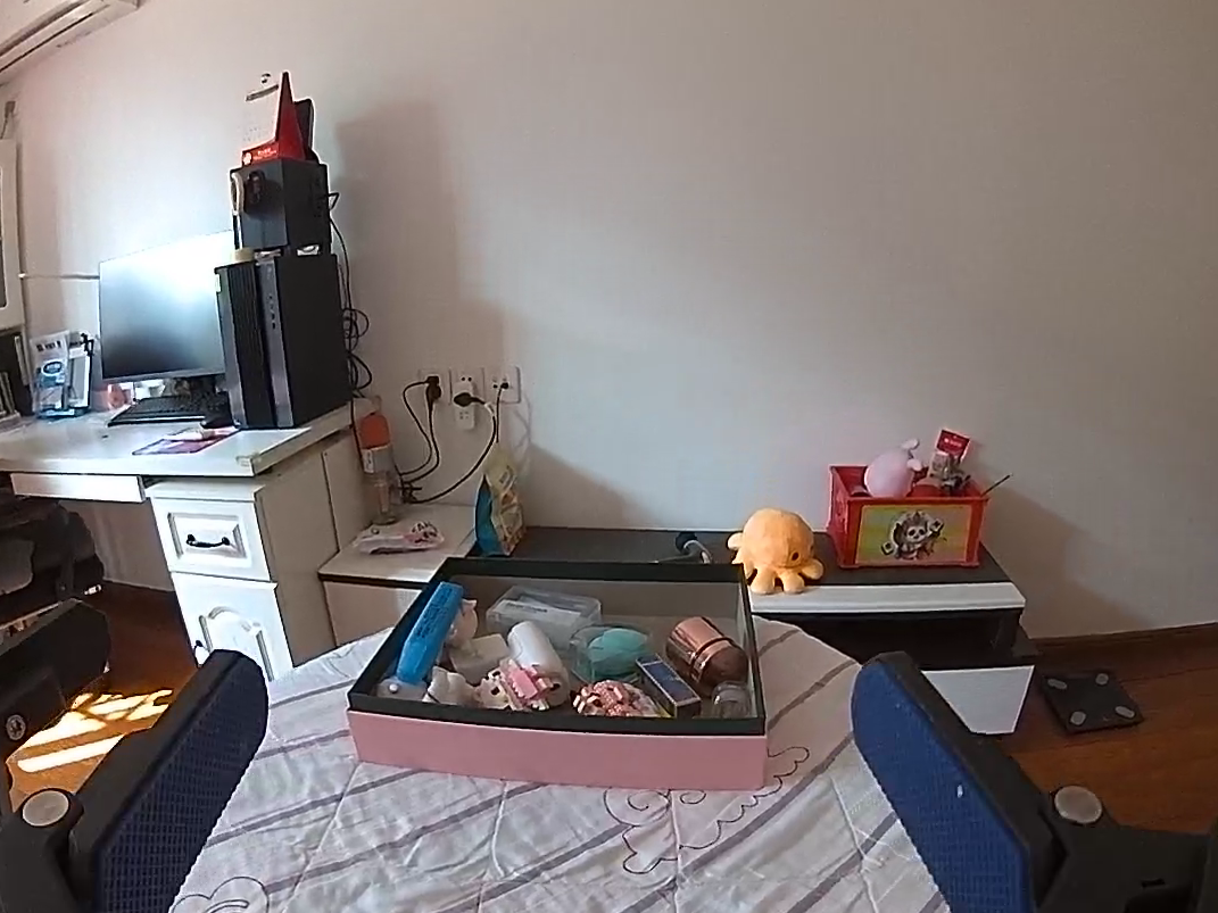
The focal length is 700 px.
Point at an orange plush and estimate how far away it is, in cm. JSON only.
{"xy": [772, 546], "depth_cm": 131.9}
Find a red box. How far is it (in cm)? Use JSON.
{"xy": [873, 531], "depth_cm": 134.6}
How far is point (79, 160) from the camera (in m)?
1.760
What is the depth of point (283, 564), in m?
1.326
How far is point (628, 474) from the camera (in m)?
1.648
